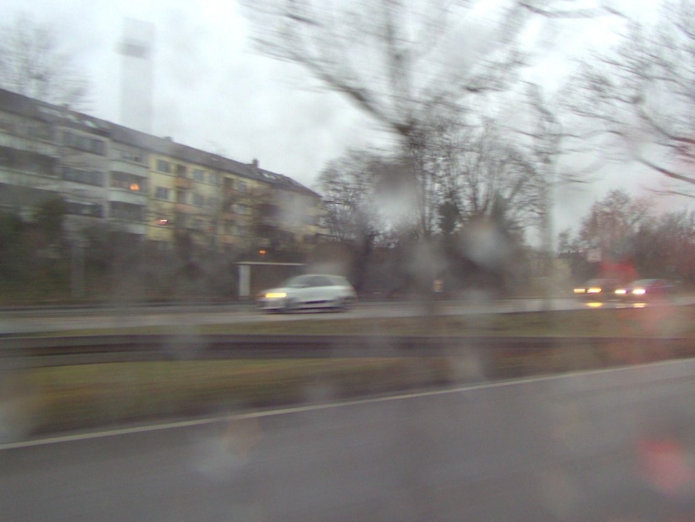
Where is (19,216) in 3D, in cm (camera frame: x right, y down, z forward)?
(-1807, -235, 3073)

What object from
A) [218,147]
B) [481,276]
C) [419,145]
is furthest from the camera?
[481,276]

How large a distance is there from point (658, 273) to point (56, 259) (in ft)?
188

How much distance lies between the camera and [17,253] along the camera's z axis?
101 feet

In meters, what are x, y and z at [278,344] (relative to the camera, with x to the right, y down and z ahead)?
(-0.88, 1.04, 7.01)

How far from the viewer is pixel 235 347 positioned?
6.71 m

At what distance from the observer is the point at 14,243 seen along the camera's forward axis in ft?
100

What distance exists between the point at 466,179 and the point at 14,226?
28963mm

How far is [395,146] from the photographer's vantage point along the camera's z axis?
11.8 metres

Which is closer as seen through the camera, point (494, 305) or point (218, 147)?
point (494, 305)

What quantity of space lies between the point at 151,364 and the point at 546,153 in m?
13.6

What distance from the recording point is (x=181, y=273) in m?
35.2

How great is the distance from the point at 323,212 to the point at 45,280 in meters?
18.3

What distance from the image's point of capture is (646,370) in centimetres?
751

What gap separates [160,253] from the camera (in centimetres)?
3678

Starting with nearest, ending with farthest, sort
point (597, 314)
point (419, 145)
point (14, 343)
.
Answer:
point (14, 343) → point (419, 145) → point (597, 314)

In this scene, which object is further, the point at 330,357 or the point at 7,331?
the point at 330,357

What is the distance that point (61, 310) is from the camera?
30.5 metres

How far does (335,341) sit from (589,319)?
43.8 ft

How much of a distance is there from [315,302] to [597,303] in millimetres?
11017

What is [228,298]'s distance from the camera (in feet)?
109

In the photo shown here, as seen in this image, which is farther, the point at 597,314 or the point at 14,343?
the point at 597,314

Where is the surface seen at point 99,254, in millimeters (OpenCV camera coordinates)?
(-15115, -358, 33805)
